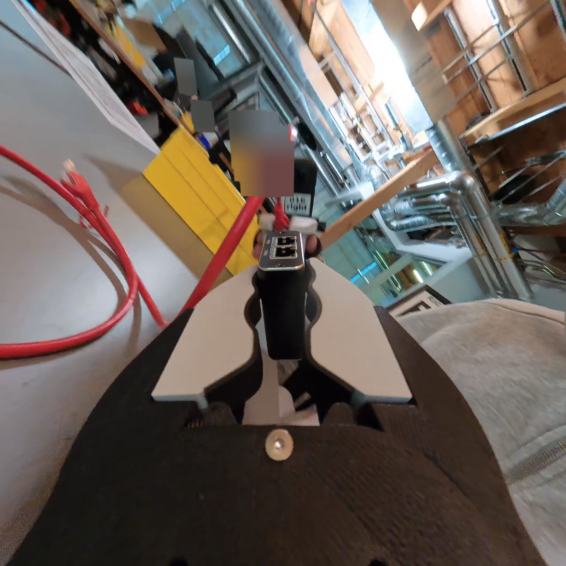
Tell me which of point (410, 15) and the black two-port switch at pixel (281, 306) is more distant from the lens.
point (410, 15)
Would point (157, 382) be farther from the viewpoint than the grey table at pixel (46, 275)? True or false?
false
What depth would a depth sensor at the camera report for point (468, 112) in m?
2.71
